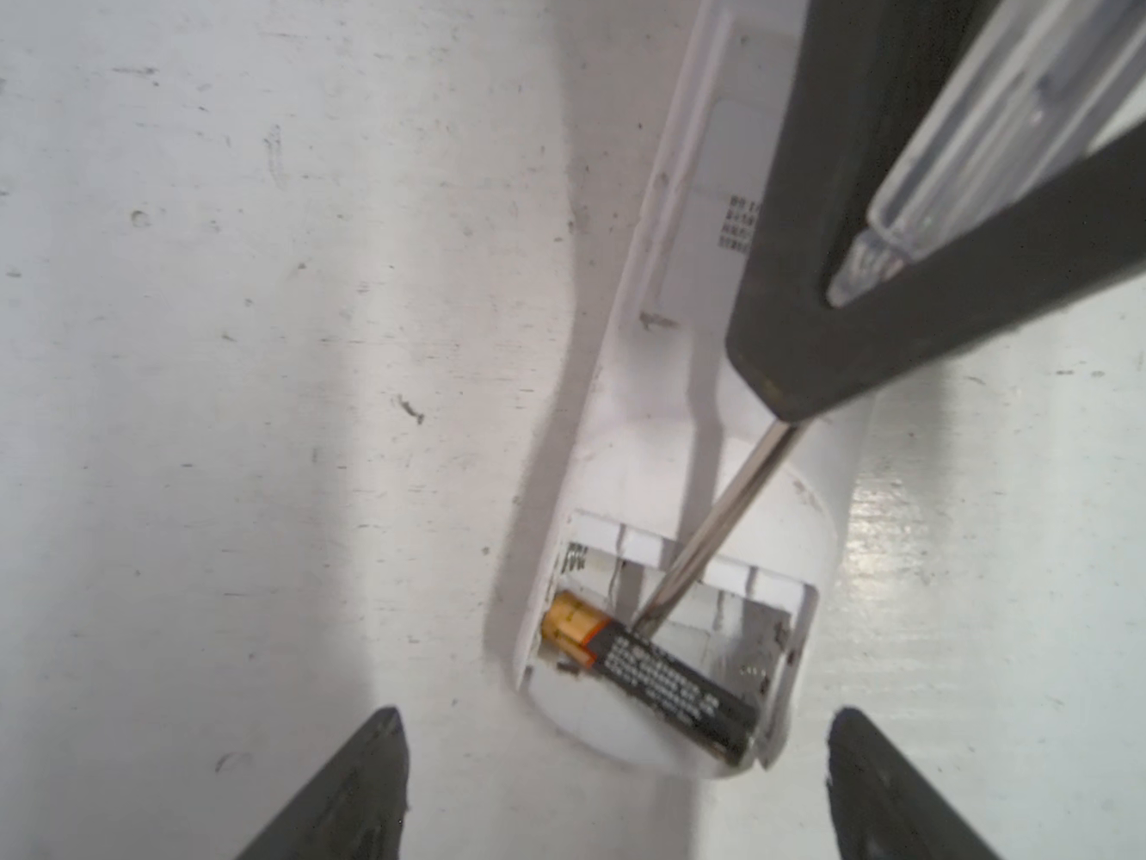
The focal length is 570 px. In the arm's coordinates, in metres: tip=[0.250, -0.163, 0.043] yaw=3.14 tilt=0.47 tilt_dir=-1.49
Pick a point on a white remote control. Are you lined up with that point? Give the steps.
White remote control: at (693, 219)
Going straight down, the gripper lands at: (604, 692)
Error right in the image ≈ 0.019 m
Error up in the image ≈ 0.085 m
Image right, in the arm's axes = (cos(yaw), sin(yaw)) = (cos(3.14), sin(3.14)) = (-1.000, 0.002)
Image up, in the arm's axes = (-sin(yaw), cos(yaw)) = (-0.002, -1.000)
Move = error right × image right + error up × image up = 0.019 × (-1.000, 0.002) + 0.085 × (-0.002, -1.000) = (-0.019, -0.085) m
Target = tip + move = (0.250, -0.163) + (-0.019, -0.085) = (0.231, -0.248) m
Length of the move = √((-0.019)² + (-0.085)²) = 0.087 m
Lined up (within 0.02 m)? 0.087 ≥ 0.02, so no
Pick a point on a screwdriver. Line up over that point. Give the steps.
Screwdriver: at (719, 524)
Going straight down, the gripper lands at: (604, 692)
Error right in the image ≈ 0.021 m
Error up in the image ≈ 0.031 m
Image right, in the arm's axes = (cos(yaw), sin(yaw)) = (cos(3.14), sin(3.14)) = (-1.000, 0.002)
Image up, in the arm's axes = (-sin(yaw), cos(yaw)) = (-0.002, -1.000)
Move = error right × image right + error up × image up = 0.021 × (-1.000, 0.002) + 0.031 × (-0.002, -1.000) = (-0.021, -0.031) m
Target = tip + move = (0.250, -0.163) + (-0.021, -0.031) = (0.229, -0.194) m
Length of the move = √((-0.021)² + (-0.031)²) = 0.037 m
Lined up already (within 0.02 m)? 0.037 ≥ 0.02, so no
